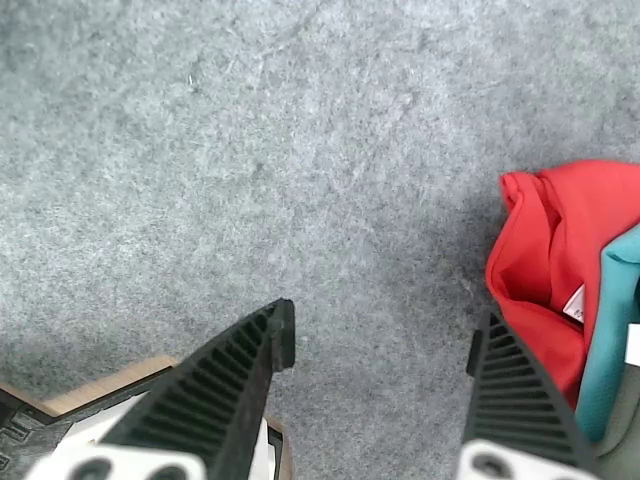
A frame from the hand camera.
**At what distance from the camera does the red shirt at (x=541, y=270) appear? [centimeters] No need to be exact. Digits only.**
20

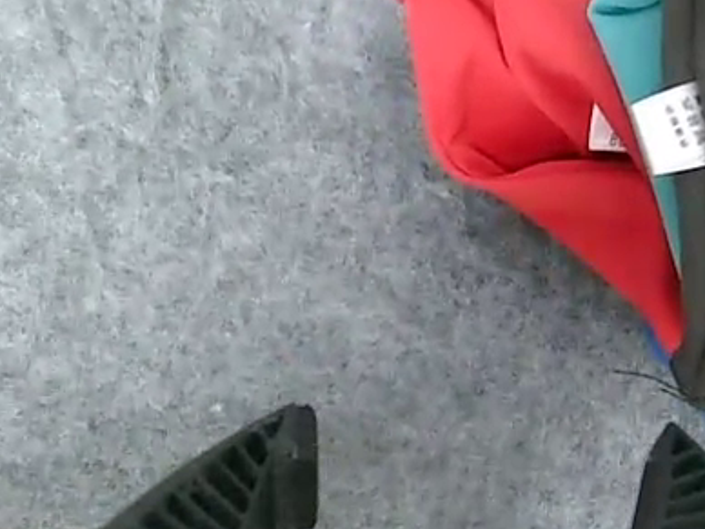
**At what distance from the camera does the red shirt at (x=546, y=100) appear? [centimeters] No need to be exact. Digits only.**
19

